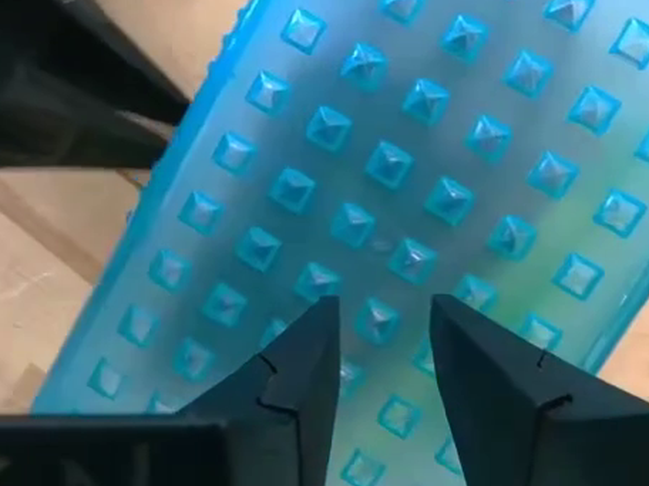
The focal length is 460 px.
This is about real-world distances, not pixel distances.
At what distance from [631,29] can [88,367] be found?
15.9 centimetres

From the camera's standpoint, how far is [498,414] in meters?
0.070

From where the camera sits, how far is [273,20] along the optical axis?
113 millimetres

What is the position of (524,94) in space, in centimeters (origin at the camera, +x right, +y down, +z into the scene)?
(4.6, -3.4, 10.3)

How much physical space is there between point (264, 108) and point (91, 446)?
95 millimetres

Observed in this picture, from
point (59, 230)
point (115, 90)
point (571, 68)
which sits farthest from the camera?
point (59, 230)

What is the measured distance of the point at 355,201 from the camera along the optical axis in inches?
4.47

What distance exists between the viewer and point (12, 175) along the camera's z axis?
0.629 ft

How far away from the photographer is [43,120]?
4.79 inches

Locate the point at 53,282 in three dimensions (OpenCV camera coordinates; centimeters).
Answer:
(-11.0, 1.6, 19.4)

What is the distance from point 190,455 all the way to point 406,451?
97 mm

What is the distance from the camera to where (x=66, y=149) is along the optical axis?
0.431ft

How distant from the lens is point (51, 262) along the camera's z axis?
0.633 feet

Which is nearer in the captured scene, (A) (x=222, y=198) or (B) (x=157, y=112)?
(A) (x=222, y=198)

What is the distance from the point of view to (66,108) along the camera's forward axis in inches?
4.79

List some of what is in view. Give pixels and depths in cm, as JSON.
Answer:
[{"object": "lid", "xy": [440, 144], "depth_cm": 10.8}]

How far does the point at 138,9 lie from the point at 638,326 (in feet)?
0.717
